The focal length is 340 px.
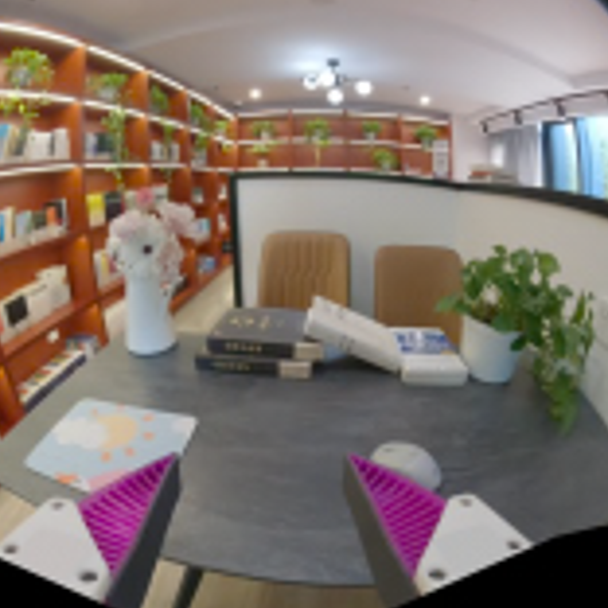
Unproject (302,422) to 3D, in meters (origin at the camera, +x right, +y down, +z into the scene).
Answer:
(0.000, 0.189, 0.524)

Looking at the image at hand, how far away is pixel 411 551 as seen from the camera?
0.07 m

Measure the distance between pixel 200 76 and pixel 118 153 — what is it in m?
1.51

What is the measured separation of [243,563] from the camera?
28.1 cm

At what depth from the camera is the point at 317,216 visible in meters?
1.62

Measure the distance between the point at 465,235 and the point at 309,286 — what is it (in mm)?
791

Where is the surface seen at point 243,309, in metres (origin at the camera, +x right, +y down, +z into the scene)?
(-0.142, 0.013, 0.798)

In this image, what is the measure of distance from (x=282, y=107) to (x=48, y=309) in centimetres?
416.3

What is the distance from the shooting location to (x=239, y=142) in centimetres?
457.1

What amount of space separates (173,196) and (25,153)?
6.324 feet

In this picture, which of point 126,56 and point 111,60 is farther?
point 126,56

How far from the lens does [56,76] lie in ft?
4.49

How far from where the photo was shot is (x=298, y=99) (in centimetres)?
414.4

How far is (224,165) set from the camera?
4.34m

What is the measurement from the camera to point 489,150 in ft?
13.23

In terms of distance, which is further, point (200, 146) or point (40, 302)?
point (200, 146)

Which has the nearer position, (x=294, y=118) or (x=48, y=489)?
(x=48, y=489)

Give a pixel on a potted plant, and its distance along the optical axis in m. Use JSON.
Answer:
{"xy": [528, 305], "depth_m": 0.489}
